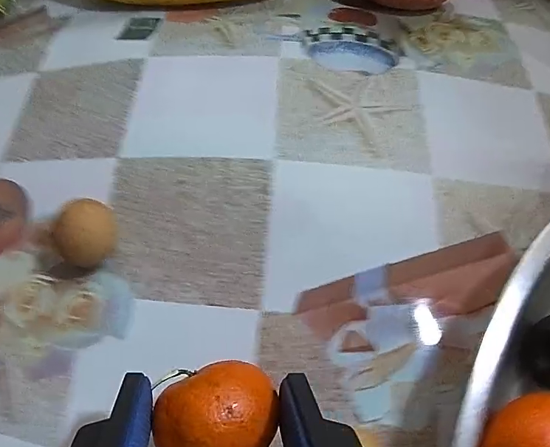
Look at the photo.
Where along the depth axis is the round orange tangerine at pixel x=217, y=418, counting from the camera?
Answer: 107 mm
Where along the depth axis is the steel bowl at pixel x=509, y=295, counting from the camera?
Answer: 125 mm
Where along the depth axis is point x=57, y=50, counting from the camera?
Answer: 227 mm
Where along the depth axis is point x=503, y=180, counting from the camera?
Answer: 180 mm
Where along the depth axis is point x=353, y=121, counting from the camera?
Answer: 193 mm
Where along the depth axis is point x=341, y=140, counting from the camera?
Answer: 188 mm
